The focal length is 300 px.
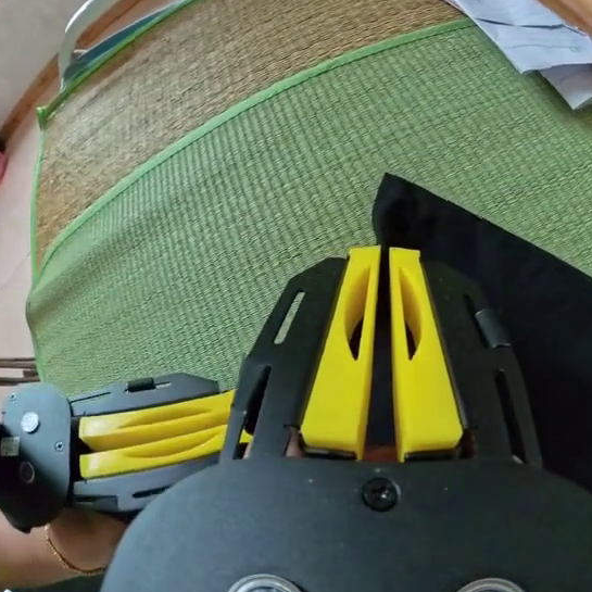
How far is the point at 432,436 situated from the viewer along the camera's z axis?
59mm

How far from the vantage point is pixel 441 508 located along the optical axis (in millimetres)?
42

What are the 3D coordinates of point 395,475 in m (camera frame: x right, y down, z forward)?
(0.016, 0.033, 0.049)

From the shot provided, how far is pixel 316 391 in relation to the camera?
74mm

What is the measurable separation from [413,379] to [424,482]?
0.094 ft

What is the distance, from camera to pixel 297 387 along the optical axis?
7.5 cm

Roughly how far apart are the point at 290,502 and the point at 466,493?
31 millimetres

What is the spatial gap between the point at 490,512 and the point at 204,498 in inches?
2.04

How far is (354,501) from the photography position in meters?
0.047

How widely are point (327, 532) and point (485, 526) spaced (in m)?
0.027

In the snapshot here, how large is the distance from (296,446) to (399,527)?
0.030 metres

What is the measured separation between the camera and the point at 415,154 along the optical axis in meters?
0.180

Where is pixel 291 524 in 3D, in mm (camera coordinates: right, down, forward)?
(-3, 40, 46)

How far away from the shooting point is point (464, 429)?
0.192ft

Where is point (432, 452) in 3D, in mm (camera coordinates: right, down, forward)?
(28, 36, 59)

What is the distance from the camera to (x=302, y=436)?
0.067 meters

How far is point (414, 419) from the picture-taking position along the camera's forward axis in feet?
0.207

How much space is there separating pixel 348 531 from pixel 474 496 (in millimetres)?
23
